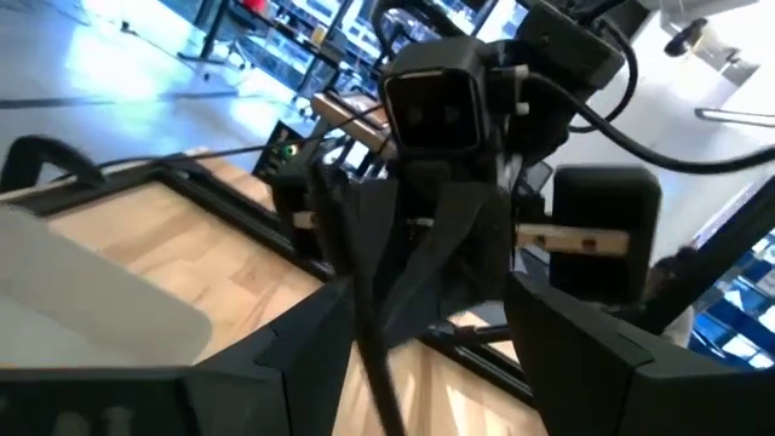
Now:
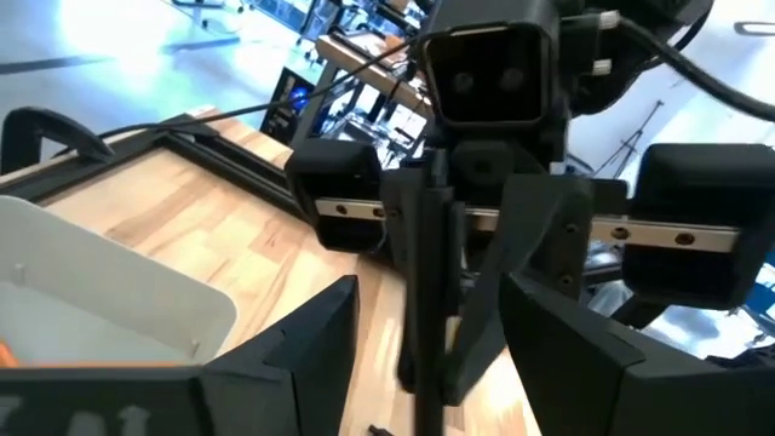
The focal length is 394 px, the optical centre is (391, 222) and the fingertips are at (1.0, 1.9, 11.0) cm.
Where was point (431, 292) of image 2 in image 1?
[384, 279]
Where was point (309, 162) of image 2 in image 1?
[289, 177]
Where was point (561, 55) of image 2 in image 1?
[487, 95]
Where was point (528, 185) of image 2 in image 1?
[458, 189]
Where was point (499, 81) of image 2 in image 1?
[444, 116]
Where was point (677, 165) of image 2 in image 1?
[577, 180]
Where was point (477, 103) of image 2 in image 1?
[426, 133]
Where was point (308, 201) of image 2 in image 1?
[287, 214]
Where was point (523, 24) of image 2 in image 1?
[455, 70]
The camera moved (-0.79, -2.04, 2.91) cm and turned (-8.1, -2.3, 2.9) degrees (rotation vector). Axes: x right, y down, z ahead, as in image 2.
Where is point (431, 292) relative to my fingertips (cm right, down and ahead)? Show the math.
Match in image 1: (384, 279)
Lens distortion: small
With the camera's turn undone = (384, 279) rotated by (8.1, 2.3, -2.9) degrees = (401, 223)
Disparity in y = 223 - 292 = -69 px
Pixels from centre = 223 - 222 = 1 px
Depth = (focal length · move down - pixels from centre · move ahead) / disparity = (394 · (-2.04) - 1 · 2.91) / (-69) = (-803.76 - 2.91) / (-69) = -806.67 / (-69) = 11.7 cm
Right of the camera = (x - centre x) · depth / focal length = (431 - 391) · 11.7 / 394 = 1.2 cm
Down from the camera = (y - centre y) · depth / focal length = (292 - 222) · 11.7 / 394 = 2.1 cm
From the fingertips = (right, down, depth) - fingertips = (1.2, 2.1, 11.7) - (1.0, 1.9, 11.0) = (0.2, 0.2, 0.7) cm
Would the fingertips close on that exact spot? maybe
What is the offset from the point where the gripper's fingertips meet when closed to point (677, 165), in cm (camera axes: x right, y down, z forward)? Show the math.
Match in image 1: (577, 180)
Lens distortion: small
With the camera's turn undone = (577, 180) rotated by (8.1, 2.3, -2.9) degrees = (598, 111)
Disparity in x = 598 - 677 = -79 px
Pixels from centre = 598 - 391 = 207 px
Depth = (focal length · move right - pixels from centre · move ahead) / disparity = (394 · (-0.79) - 207 · 2.91) / (-79) = (-311.26 - 602.37) / (-79) = -913.63 / (-79) = 11.6 cm
Right of the camera = (x - centre x) · depth / focal length = (677 - 391) · 11.6 / 394 = 8.4 cm
Down from the camera = (y - centre y) · depth / focal length = (165 - 222) · 11.6 / 394 = -1.7 cm
From the fingertips = (right, down, depth) - fingertips = (8.4, -1.7, 11.6) - (1.0, 1.9, 11.0) = (7.4, -3.6, 0.6) cm
Would the fingertips close on that exact spot? no
